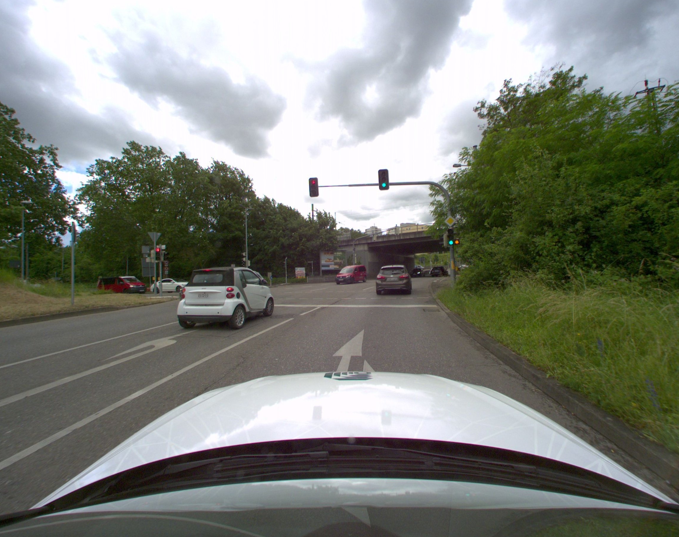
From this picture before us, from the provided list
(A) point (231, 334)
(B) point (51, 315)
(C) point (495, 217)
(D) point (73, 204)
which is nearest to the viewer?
(A) point (231, 334)

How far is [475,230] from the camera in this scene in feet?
43.4

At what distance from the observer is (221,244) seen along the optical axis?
50634mm

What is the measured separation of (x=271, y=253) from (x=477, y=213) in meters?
31.5

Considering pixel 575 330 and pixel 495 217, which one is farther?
pixel 495 217

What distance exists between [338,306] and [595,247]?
758 centimetres

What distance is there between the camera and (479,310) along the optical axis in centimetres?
662

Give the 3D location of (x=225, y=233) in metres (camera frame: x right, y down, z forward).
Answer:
(-16.79, -5.10, 42.46)

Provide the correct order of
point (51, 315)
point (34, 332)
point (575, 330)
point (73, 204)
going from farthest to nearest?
point (73, 204)
point (51, 315)
point (34, 332)
point (575, 330)

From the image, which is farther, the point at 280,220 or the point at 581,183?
the point at 280,220

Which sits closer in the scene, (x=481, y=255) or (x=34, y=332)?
(x=34, y=332)

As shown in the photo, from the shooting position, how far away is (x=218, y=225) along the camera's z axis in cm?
4567

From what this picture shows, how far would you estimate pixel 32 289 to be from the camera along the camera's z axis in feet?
48.3

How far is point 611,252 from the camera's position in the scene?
24.3ft

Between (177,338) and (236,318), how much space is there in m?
1.29

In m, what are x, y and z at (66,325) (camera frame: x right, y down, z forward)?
(-7.39, 1.52, 7.93)

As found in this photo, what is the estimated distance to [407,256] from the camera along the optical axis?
6054cm

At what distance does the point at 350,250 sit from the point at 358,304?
35.0 m

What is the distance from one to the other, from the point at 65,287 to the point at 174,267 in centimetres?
3775

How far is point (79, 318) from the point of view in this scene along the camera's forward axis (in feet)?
30.7

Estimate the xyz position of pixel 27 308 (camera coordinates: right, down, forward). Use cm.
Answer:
(-1023, 130, 961)

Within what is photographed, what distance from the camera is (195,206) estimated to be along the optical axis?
40872 mm

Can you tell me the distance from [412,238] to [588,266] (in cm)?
3478
